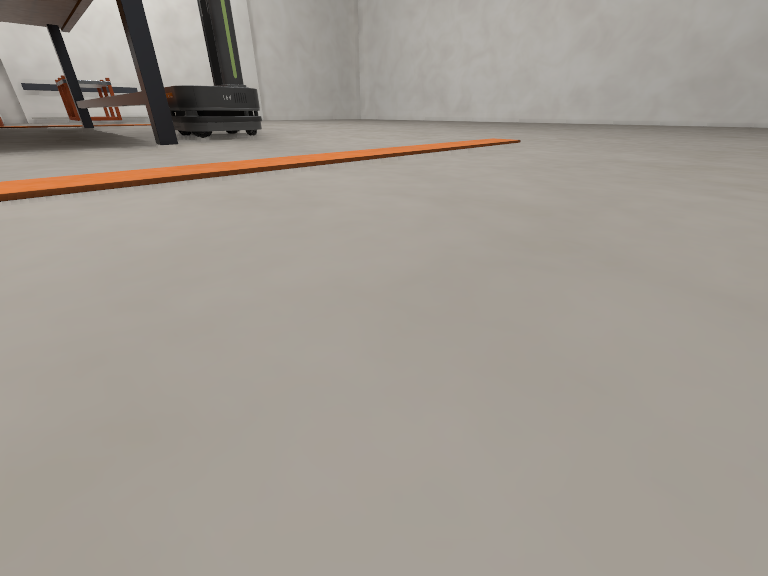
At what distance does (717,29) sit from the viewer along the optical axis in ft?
11.313

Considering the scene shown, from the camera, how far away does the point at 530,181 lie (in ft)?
2.316

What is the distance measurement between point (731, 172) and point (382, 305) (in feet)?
3.472

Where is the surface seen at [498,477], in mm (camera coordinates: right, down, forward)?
(45, 74, 132)

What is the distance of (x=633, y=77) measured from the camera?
13.182 feet

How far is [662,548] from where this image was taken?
11.1 centimetres

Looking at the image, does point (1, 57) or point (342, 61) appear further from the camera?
point (342, 61)

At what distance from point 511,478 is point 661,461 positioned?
6.4 centimetres

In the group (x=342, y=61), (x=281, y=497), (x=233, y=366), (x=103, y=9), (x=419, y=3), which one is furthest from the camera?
(x=342, y=61)

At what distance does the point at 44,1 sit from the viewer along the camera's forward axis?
2088 mm

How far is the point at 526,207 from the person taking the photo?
0.511 m

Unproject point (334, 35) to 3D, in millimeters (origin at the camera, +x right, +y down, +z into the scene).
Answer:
(-930, -4746, 6371)

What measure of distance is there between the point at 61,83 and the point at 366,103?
5.139 metres

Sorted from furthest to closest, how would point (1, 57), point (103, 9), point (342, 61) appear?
point (342, 61), point (103, 9), point (1, 57)

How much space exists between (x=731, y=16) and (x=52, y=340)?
553.6 centimetres

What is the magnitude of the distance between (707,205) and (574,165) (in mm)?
449

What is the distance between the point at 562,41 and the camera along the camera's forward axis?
439.6 cm

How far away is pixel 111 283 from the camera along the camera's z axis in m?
0.281

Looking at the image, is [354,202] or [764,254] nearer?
[764,254]

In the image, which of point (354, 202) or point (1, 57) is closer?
point (354, 202)

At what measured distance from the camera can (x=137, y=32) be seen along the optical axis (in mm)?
1288

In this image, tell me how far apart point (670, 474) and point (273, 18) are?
7310 millimetres

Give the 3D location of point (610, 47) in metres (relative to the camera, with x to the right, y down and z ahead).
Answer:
(2.726, -2.894, 4.079)
